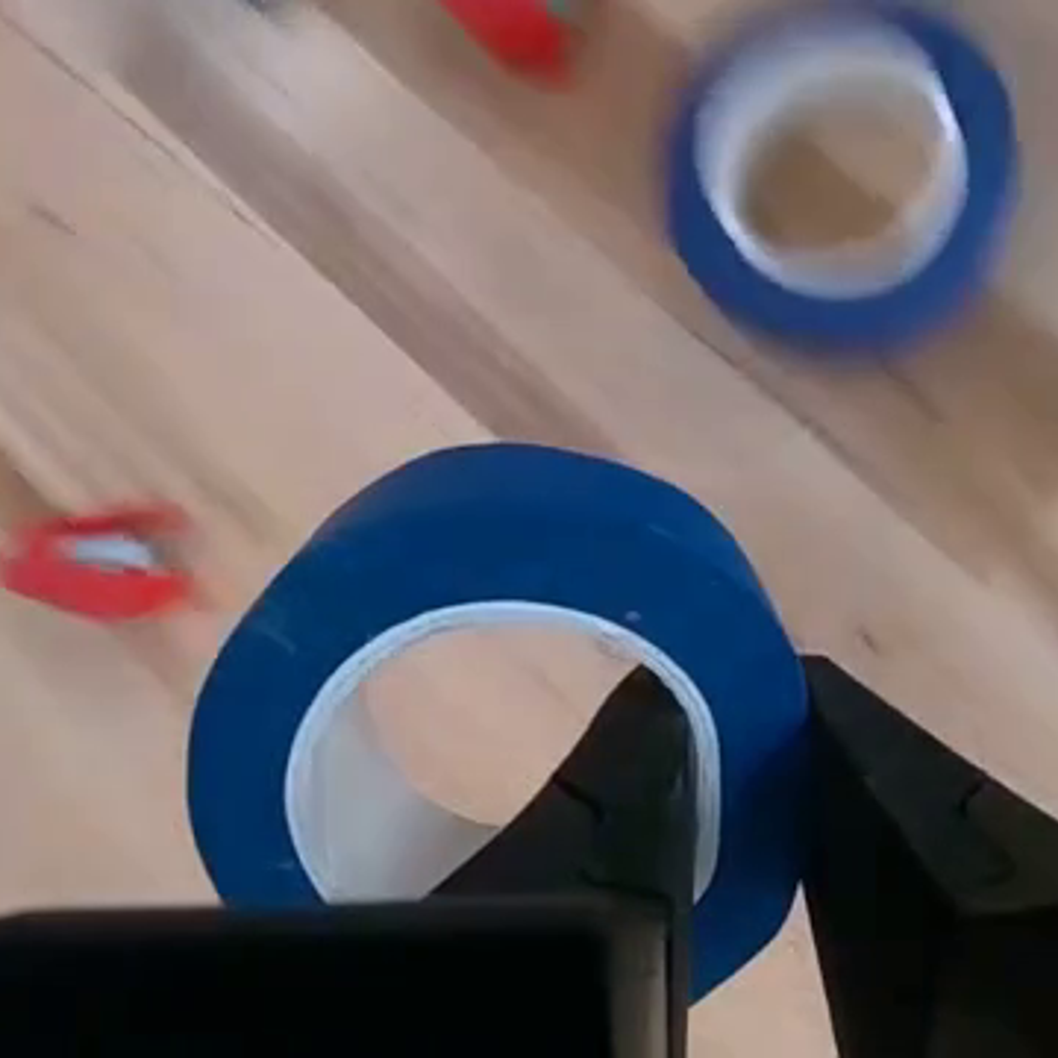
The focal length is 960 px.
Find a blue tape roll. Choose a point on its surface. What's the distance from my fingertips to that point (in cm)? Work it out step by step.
Where the fingertips would meet: pixel (751, 694), depth ≈ 10.9 cm
Blue tape roll: pixel (794, 48), depth ≈ 16.3 cm
Forward = object depth − fingertip depth = 16.3 − 10.9 = 5.4 cm
Right of the fingertips ≈ 1.3 cm
Down from the fingertips ≈ -10.2 cm
Total distance = √(forward² + right² + down²) = √(5.4² + 1.3² + (-10.2)²) = 11.6 cm
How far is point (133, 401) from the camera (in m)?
0.226
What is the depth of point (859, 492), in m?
0.186
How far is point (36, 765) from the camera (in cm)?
23.3
